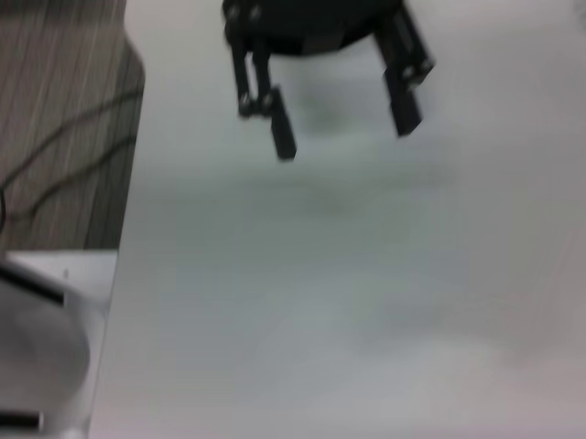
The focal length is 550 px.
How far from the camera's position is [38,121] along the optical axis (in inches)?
56.36

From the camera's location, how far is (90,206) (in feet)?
4.353

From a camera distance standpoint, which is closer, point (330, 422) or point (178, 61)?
point (330, 422)

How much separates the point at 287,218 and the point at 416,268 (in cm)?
7.9

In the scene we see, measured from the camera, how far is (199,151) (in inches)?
13.92

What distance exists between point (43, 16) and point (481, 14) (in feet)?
5.007

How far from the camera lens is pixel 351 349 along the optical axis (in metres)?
0.292

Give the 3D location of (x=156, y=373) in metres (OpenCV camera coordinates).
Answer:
(-0.077, 0.083, 0.303)

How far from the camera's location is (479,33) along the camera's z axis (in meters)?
0.357

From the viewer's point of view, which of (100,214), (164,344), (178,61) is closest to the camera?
(164,344)

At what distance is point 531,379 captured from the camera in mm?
274

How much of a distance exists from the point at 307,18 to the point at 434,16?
0.159 m

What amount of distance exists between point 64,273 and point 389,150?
497 millimetres

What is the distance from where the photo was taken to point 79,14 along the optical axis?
5.066ft

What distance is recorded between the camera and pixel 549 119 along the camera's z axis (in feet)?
1.071

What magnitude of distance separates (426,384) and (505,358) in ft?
0.137

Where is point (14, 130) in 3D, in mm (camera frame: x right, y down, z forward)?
(-729, -232, 1435)

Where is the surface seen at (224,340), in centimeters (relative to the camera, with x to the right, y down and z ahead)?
(-4.1, 6.6, 30.4)

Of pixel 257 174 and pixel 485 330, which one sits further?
pixel 257 174

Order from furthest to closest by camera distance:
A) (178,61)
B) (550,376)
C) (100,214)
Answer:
(100,214)
(178,61)
(550,376)

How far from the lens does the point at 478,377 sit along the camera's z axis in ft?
0.912

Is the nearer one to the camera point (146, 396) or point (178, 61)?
point (146, 396)

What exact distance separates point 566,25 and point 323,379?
0.264 metres
